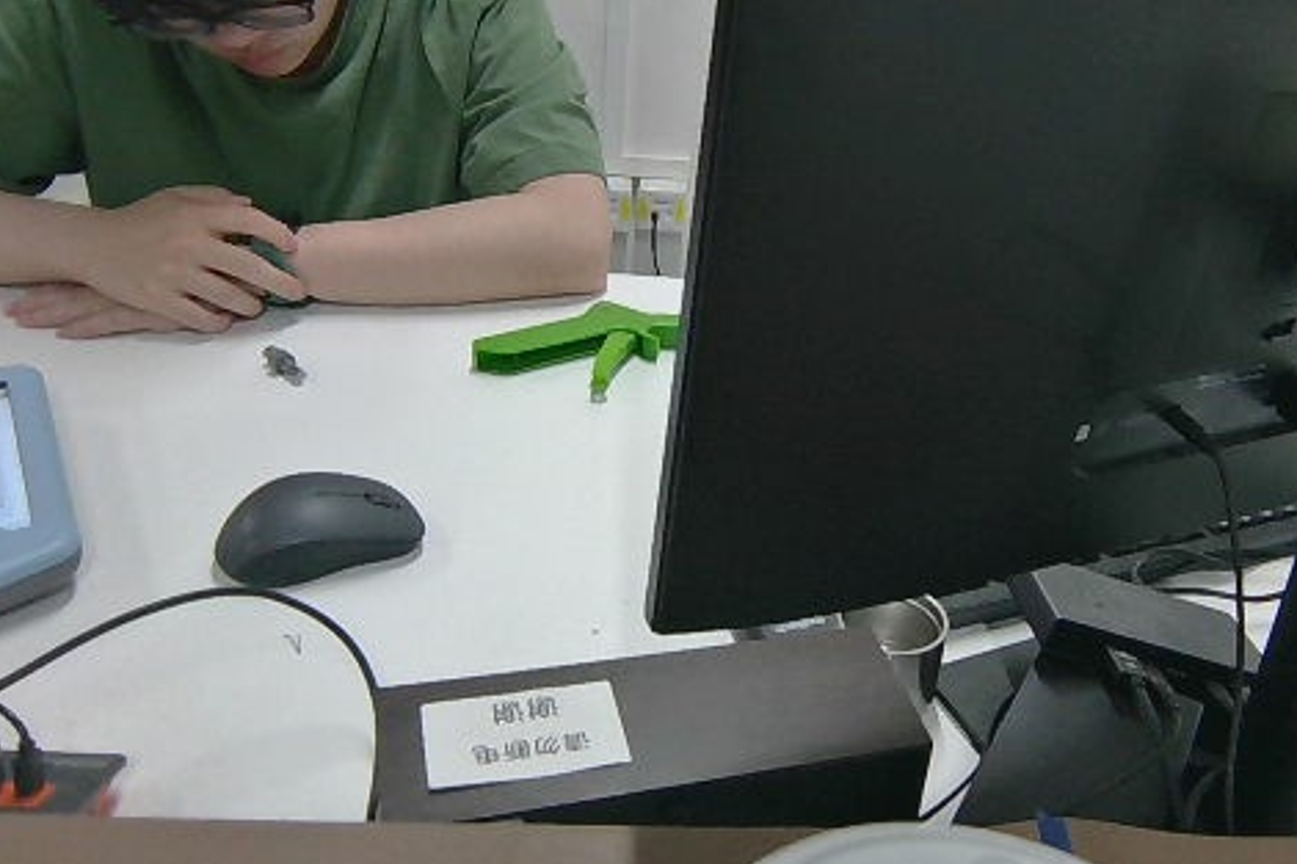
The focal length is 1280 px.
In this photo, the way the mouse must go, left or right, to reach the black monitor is right.
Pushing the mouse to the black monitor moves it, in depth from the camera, closer
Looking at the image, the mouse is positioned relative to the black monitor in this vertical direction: down.
